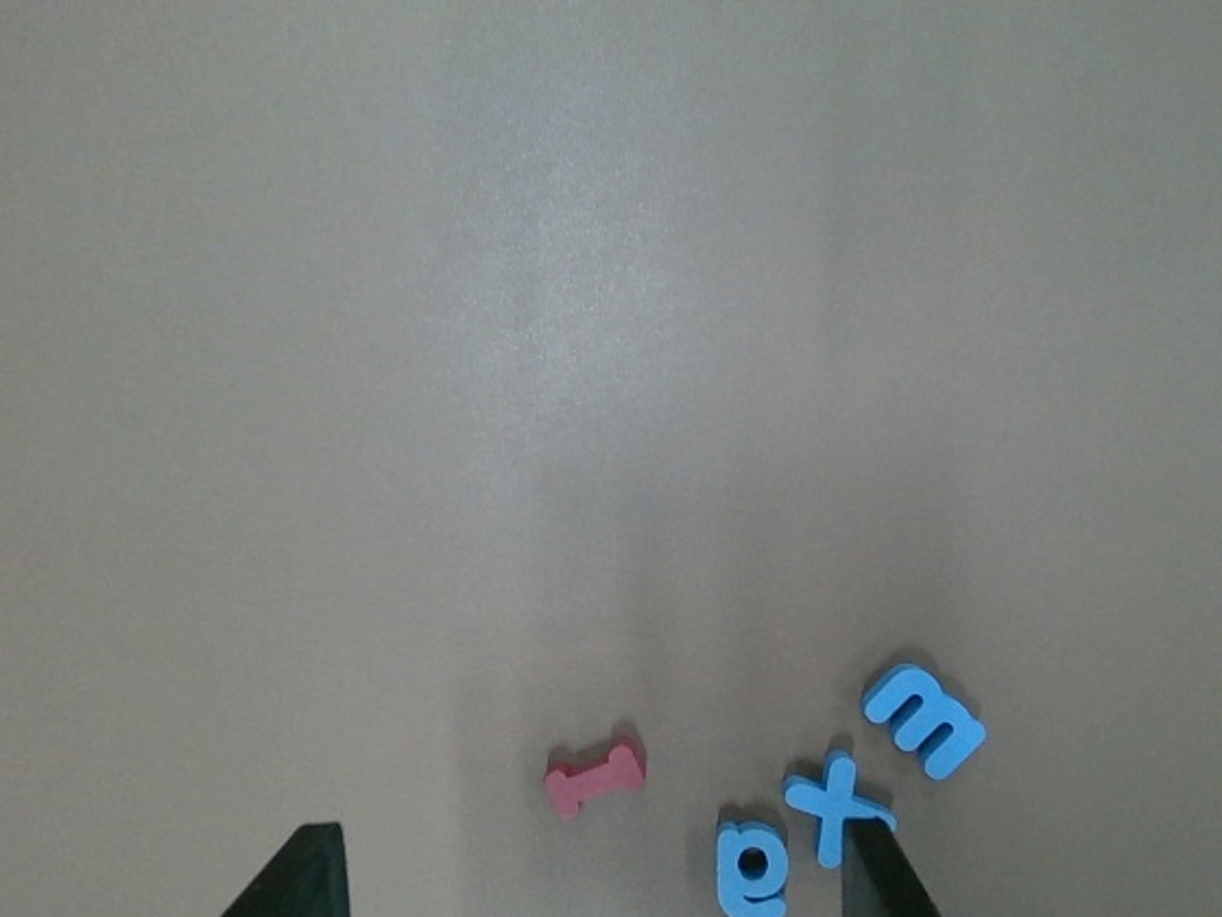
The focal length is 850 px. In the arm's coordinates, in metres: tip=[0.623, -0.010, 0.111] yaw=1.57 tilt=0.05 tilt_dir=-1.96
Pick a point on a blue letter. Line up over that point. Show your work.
Blue letter: at (749, 885)
Spot straight below the gripper: (631, 672)
Gap right in the picture: about 0.039 m
Gap up in the picture: about -0.072 m
Picture right, in the arm's axes = (cos(yaw), sin(yaw)) = (cos(1.57), sin(1.57)) = (0.001, 1.000)
Picture up, in the arm's axes = (-sin(yaw), cos(yaw)) = (-1.000, 0.001)
Move = gap right * picture right + gap up * picture up = 0.039 * (0.001, 1.000) + (-0.072) * (-1.000, 0.001) = (0.072, 0.039) m
Target = tip + move = (0.623, -0.010) + (0.072, 0.039) = (0.695, 0.029) m
Length of the move = sqrt(0.072^2 + 0.039^2) = 0.082 m
Already lined up (within 0.02 m)? 0.082 >= 0.02, so no
